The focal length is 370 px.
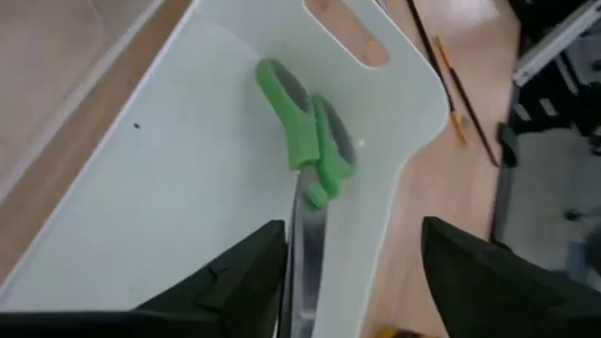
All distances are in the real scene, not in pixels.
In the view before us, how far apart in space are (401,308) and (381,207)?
0.407 feet

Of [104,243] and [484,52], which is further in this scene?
[484,52]

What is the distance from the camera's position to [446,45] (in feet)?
1.237

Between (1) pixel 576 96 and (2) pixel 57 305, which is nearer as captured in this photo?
(2) pixel 57 305

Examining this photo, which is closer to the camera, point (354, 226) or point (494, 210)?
point (354, 226)

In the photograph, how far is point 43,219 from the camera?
0.506 ft

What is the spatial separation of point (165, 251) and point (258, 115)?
0.306 feet

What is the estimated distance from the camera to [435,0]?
1.227 feet

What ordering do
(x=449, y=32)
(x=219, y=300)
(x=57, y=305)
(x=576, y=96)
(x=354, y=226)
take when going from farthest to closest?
(x=576, y=96)
(x=449, y=32)
(x=354, y=226)
(x=57, y=305)
(x=219, y=300)

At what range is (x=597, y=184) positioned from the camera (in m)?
3.293

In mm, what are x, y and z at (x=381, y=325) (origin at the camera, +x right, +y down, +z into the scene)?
(60, 114, 266)

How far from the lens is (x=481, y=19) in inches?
17.28

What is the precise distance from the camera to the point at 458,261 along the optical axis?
8.1 centimetres

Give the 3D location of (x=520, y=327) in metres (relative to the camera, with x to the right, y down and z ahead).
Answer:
(0.038, 0.027, 0.061)

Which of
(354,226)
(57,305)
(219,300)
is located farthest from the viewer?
(354,226)

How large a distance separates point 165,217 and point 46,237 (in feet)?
0.158

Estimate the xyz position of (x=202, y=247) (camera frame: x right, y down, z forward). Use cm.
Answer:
(-5.1, 4.0, 19.2)

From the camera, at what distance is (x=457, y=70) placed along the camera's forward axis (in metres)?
0.384

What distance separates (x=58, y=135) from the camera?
0.527ft

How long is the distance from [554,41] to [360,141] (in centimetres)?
40.9

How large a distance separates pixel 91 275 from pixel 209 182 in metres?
0.069

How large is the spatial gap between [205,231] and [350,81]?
0.390 ft

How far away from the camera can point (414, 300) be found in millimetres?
292
